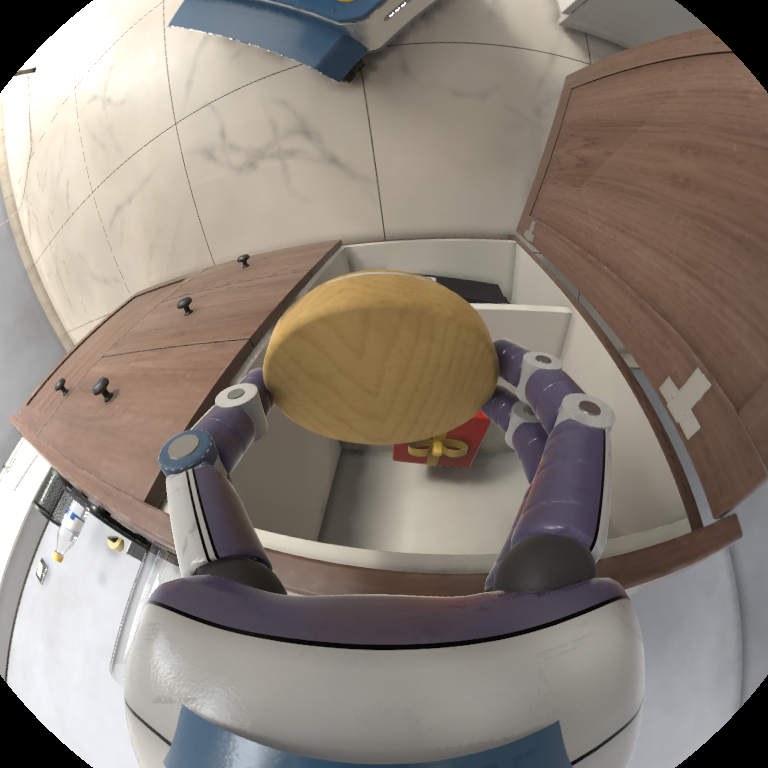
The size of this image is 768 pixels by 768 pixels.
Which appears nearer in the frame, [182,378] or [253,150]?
[182,378]

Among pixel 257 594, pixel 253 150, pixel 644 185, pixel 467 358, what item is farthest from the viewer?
pixel 253 150

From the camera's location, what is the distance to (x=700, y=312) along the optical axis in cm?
13.5

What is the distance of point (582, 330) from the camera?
335 millimetres

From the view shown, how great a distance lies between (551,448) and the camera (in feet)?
0.201

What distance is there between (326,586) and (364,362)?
0.113 m

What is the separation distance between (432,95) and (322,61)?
0.289 meters

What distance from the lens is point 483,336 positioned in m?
0.094

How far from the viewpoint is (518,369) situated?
103mm

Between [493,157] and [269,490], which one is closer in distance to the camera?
[269,490]

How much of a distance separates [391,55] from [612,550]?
37.14 inches

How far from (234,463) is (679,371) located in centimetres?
31.6

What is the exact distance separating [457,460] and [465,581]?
372 millimetres

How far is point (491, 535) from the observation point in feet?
1.562

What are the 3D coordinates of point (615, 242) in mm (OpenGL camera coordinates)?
(294, 180, -255)

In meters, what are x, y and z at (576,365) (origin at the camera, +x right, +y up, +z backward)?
(0.281, 0.027, -0.360)

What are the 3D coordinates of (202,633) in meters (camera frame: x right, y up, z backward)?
(-0.023, -0.032, -0.022)

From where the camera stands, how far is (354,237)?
0.743m

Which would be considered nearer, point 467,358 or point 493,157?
point 467,358

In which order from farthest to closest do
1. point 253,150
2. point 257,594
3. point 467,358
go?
point 253,150 > point 467,358 > point 257,594

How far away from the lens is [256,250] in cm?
79.2

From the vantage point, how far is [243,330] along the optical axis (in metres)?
0.362

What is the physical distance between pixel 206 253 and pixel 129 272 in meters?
0.508
